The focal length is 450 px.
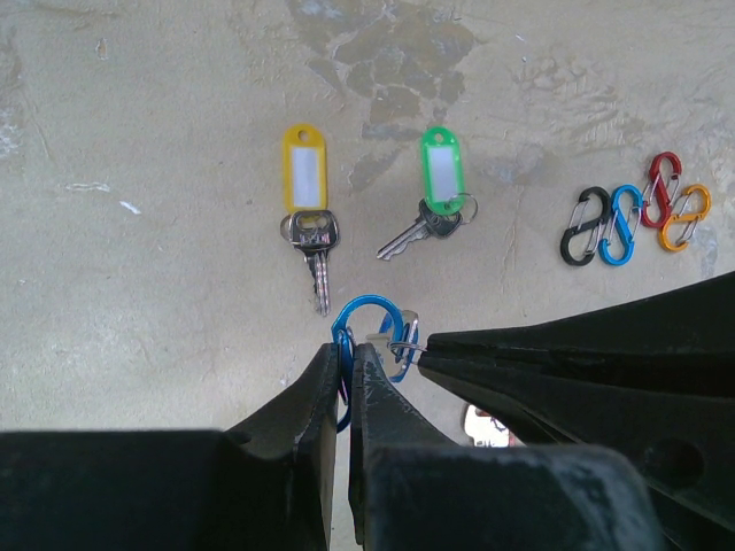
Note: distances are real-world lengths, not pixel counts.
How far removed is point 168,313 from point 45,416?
0.219 ft

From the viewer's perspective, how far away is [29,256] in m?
0.194

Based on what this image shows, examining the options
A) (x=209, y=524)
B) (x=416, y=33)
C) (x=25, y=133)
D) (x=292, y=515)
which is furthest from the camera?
(x=416, y=33)

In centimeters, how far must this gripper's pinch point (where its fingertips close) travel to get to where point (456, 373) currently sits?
4.1

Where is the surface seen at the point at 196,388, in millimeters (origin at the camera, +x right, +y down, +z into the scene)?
(-84, 52, 212)

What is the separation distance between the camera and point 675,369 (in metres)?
0.079

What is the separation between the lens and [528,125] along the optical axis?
0.263 meters

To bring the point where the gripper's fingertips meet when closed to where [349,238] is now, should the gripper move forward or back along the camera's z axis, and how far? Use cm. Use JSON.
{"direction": "forward", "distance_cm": 8.5}

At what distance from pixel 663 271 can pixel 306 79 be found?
0.251m

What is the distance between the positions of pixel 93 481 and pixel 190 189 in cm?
20.2

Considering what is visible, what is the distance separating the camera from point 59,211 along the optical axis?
197 mm

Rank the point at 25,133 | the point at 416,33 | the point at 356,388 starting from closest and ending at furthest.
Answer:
the point at 356,388
the point at 25,133
the point at 416,33

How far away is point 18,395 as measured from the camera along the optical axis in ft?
0.630

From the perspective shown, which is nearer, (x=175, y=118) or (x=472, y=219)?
(x=175, y=118)

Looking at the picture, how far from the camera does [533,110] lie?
0.264m

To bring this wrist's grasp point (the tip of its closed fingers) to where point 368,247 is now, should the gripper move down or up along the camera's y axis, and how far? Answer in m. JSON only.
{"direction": "up", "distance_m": 0.042}

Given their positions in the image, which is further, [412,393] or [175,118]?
[412,393]

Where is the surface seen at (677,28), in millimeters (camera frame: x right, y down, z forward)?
(202, -168, 295)

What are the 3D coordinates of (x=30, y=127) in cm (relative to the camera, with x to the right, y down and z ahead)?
(-15.1, -6.7, 19.4)

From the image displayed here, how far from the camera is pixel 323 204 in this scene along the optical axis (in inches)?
8.94

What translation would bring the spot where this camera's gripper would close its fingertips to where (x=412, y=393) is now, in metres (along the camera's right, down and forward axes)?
(0.029, 0.037, 0.093)

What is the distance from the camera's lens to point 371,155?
237mm

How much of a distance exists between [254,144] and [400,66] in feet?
0.298

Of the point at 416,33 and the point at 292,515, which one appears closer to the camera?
the point at 292,515

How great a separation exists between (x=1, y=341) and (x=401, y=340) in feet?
0.572

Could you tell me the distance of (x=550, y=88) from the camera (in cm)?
26.7

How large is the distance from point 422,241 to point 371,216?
0.102ft
